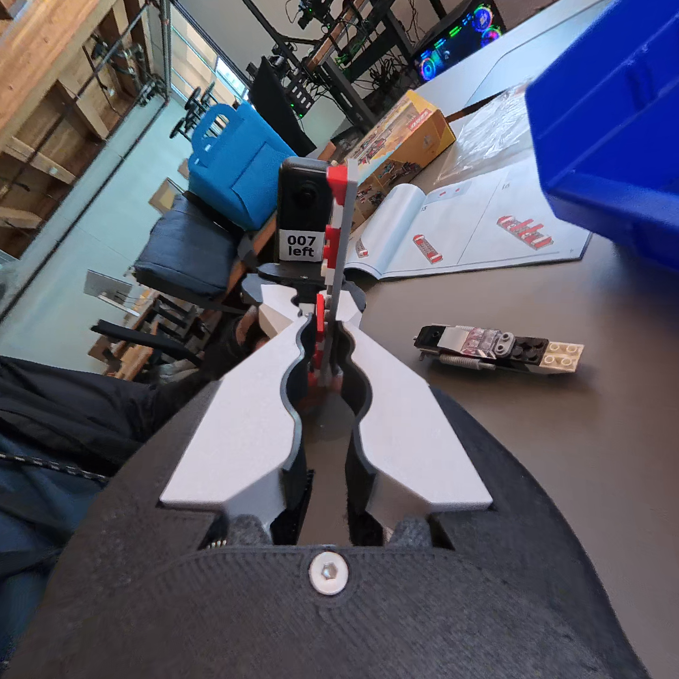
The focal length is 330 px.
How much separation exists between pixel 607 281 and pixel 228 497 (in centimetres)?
23.1

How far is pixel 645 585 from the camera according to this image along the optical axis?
122mm

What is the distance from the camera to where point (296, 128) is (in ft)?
4.335

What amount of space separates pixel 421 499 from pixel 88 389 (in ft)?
1.522

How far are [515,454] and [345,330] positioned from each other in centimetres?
12.6

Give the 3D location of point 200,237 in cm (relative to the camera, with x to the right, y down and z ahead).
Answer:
(-47.9, -34.7, 111.5)

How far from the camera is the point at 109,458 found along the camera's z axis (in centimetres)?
31.0

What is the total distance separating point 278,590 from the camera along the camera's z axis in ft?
0.154

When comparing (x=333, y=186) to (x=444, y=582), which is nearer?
(x=444, y=582)

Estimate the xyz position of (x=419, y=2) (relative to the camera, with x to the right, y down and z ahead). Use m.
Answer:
(0.565, -2.391, 2.421)

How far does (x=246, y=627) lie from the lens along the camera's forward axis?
43mm

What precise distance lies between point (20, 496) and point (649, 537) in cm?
37.9

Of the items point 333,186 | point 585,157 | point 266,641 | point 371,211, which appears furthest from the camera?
point 371,211

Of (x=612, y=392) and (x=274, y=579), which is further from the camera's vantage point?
(x=612, y=392)

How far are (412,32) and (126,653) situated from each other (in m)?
3.443

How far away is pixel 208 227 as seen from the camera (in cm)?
115.9

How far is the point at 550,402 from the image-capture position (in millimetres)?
180

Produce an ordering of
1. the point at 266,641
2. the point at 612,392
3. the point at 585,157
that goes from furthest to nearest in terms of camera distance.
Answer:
the point at 585,157, the point at 612,392, the point at 266,641

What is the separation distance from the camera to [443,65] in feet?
7.130

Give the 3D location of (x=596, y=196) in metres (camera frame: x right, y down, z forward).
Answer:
(0.129, -0.072, 0.172)

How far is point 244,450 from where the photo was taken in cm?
7.3

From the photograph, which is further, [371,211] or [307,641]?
[371,211]

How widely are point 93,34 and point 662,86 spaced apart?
6.496 meters
